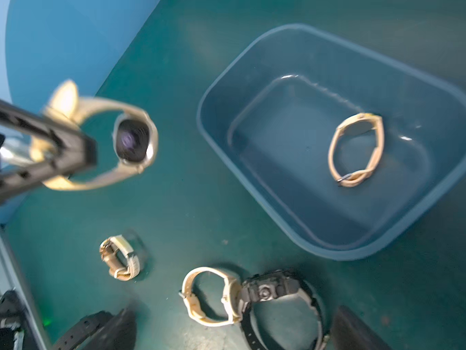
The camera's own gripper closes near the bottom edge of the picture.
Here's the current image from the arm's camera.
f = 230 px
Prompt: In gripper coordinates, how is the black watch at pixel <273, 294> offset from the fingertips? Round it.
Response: Right: 1 in, down: 3 in, forward: 3 in.

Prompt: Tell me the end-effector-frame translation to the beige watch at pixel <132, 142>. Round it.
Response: Left: 2 in, up: 2 in, forward: 3 in.

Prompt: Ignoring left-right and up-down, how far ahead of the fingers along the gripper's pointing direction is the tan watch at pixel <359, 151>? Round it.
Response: 7 in.

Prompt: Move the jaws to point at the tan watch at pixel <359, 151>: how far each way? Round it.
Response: Right: 5 in, up: 1 in.

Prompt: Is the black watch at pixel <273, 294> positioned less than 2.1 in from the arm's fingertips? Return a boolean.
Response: False

